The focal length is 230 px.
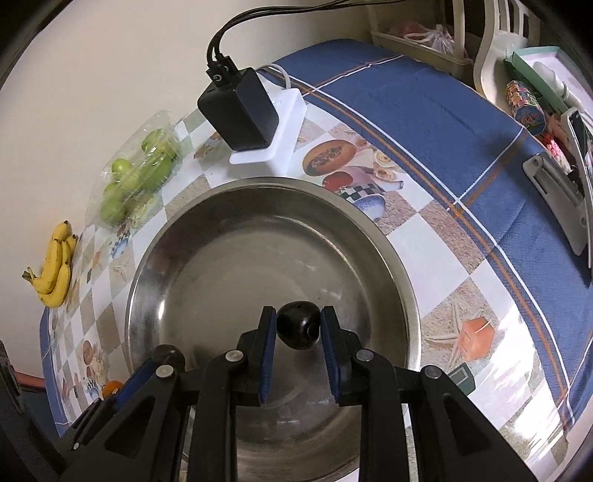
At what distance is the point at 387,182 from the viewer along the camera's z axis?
167mm

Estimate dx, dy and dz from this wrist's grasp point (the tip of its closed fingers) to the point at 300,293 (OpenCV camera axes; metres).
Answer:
(0.002, -0.010, 0.031)

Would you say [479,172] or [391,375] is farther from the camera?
[479,172]

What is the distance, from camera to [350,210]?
0.13 meters

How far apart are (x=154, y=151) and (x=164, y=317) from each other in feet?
0.62

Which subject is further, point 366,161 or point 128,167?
point 128,167

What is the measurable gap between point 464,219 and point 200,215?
0.704 feet

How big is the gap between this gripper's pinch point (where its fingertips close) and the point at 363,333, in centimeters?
4.5

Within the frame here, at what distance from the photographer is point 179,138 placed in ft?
0.96

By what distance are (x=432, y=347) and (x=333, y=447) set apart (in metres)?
0.09

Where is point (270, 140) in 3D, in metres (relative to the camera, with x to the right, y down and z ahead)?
(-0.021, -0.098, 0.176)

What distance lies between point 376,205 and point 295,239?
6.8 cm

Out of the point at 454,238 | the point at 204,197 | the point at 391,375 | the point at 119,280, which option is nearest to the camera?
the point at 391,375

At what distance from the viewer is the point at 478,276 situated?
12.2 cm

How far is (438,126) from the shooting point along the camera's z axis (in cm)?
16.9

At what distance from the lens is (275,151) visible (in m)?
0.18

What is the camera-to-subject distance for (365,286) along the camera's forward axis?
0.14 meters

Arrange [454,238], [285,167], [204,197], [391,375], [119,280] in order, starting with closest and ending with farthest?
[391,375] < [454,238] < [204,197] < [285,167] < [119,280]

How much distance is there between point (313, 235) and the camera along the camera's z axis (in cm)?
16.2

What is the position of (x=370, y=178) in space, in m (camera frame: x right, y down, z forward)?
(0.062, -0.063, 0.173)

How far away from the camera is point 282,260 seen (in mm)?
171

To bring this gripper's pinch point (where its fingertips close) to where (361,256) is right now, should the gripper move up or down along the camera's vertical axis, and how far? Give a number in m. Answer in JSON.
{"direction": "up", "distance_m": 0.036}

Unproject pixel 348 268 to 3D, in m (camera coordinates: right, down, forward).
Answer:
(0.035, 0.009, 0.149)

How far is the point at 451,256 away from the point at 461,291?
0.084ft

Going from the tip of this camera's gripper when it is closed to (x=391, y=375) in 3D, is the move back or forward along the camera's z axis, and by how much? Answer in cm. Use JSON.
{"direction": "back", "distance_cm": 6.6}

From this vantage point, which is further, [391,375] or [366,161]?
[366,161]

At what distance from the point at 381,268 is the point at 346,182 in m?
0.09
